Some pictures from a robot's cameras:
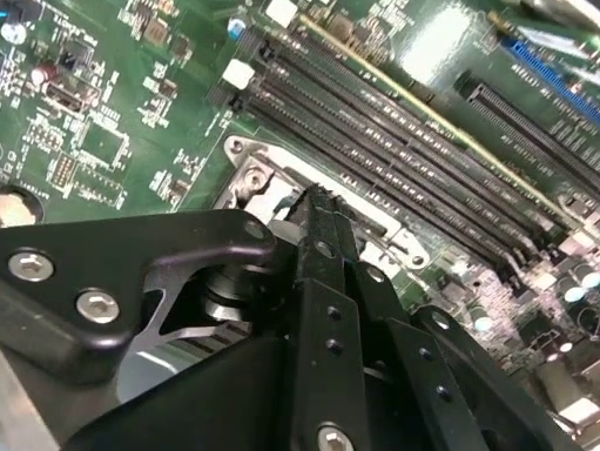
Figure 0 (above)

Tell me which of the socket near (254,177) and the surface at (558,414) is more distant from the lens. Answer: surface at (558,414)
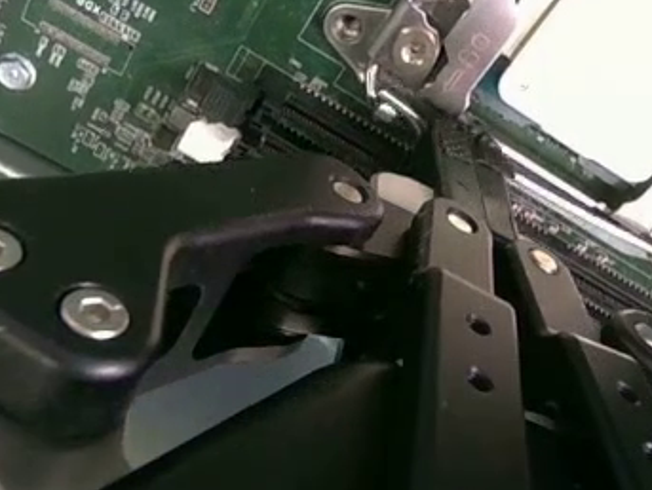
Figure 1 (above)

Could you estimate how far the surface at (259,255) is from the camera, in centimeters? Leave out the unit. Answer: 10.6
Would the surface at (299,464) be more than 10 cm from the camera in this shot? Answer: no
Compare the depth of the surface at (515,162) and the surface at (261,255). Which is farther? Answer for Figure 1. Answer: surface at (515,162)
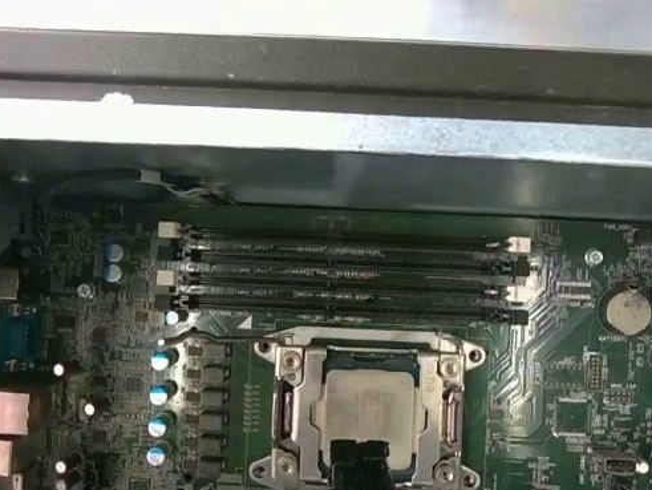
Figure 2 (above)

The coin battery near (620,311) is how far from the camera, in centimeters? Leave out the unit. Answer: 23.0
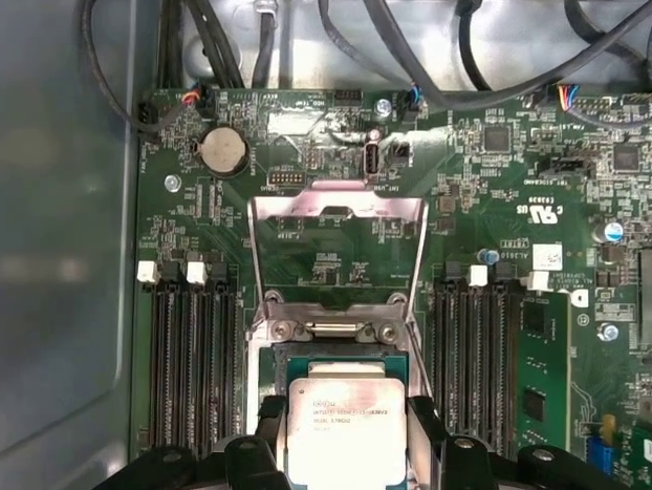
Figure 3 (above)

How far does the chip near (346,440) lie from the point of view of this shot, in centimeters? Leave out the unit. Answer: 15.1
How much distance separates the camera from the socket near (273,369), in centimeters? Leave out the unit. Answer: 18.0
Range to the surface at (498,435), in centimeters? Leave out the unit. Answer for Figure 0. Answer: 9.4
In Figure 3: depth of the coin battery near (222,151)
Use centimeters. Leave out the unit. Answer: 18.3
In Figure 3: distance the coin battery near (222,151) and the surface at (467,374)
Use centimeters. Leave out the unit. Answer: 14.4
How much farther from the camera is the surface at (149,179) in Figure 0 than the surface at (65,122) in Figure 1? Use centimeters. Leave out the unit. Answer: 2.8
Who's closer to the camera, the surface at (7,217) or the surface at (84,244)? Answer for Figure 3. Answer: surface at (7,217)
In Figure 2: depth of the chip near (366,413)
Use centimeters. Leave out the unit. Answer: 22.5
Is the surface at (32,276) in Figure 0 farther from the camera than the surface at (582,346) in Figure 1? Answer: no
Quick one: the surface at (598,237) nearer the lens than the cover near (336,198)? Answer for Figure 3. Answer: no
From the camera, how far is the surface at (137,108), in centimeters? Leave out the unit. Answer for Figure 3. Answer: 18.6
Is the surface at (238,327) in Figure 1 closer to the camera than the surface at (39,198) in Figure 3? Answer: yes
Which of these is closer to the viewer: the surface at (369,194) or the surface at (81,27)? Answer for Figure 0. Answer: surface at (81,27)
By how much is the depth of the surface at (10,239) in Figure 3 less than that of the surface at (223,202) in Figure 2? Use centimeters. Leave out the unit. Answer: 12.2
